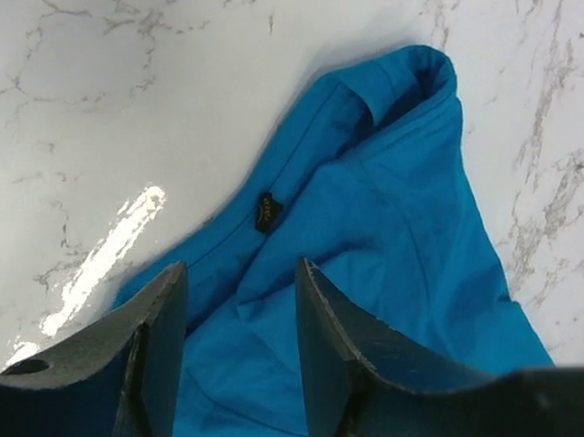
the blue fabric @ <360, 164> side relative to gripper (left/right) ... Right
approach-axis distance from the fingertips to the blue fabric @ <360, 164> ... 3.2 inches
